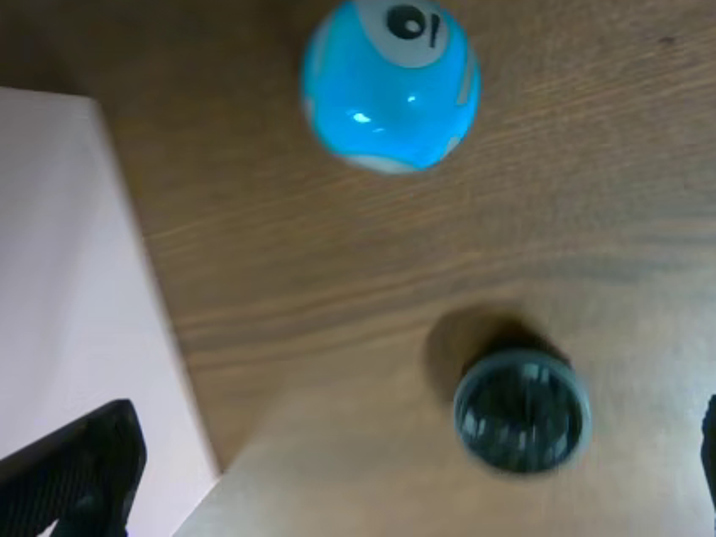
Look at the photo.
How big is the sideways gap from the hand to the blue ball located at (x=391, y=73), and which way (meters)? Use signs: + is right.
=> -0.005
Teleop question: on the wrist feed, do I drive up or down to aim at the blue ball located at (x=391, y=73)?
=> up
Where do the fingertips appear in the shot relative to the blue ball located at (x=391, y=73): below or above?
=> below
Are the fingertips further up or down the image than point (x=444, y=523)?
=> up
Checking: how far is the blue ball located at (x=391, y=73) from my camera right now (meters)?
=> 0.160
